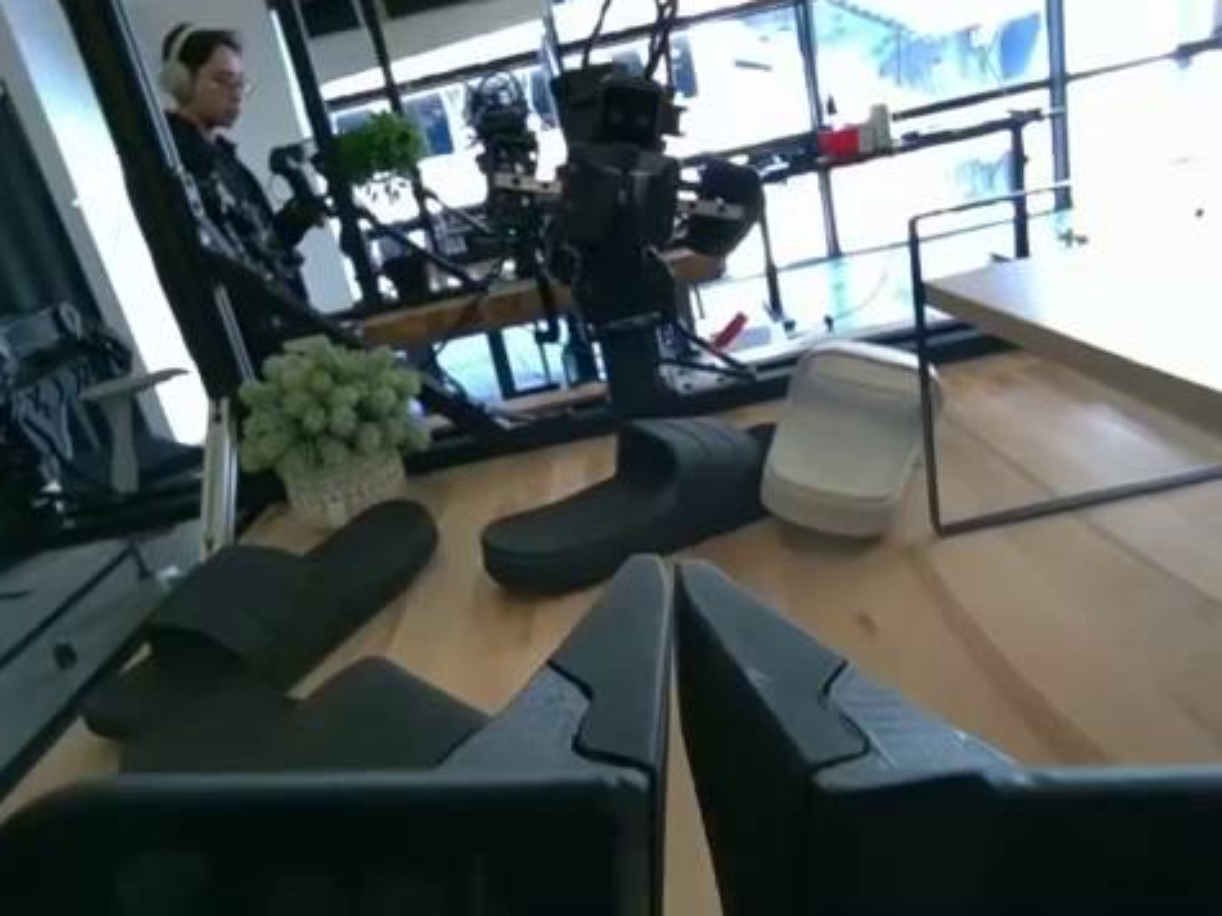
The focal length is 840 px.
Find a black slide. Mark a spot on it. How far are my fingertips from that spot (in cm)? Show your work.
Where the fingertips would meet: at (691, 597), depth ≈ 10.9 cm
Black slide: at (677, 495), depth ≈ 52.2 cm
Ahead = object depth - fingertip depth = 52.2 - 10.9 = 41.3 cm
Right of the fingertips ≈ 3.2 cm
Down from the fingertips ≈ 0.7 cm
Straight-line distance = sqrt(ahead^2 + right^2 + down^2) = sqrt(41.3^2 + 3.2^2 + 0.7^2) = 41.4 cm
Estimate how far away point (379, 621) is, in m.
0.524
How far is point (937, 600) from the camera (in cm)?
42.1
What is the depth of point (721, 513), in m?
0.537
